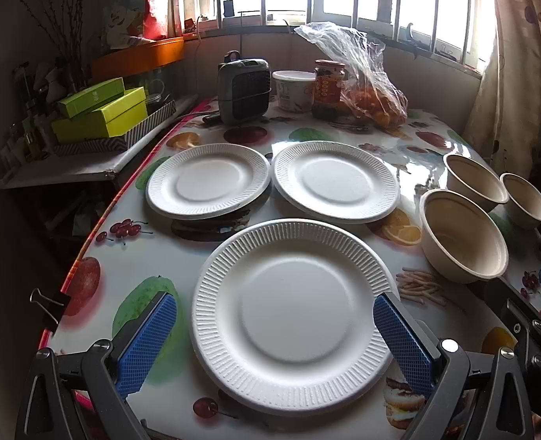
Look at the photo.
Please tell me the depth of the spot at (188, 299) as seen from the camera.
about 20.3 cm
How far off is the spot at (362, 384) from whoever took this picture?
about 13.3 cm
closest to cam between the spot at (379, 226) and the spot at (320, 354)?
the spot at (320, 354)
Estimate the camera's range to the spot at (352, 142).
about 41.7 cm
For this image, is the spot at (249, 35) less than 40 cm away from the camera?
no
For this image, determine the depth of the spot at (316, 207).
about 27.1 cm
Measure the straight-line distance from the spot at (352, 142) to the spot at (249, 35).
about 51.1 cm
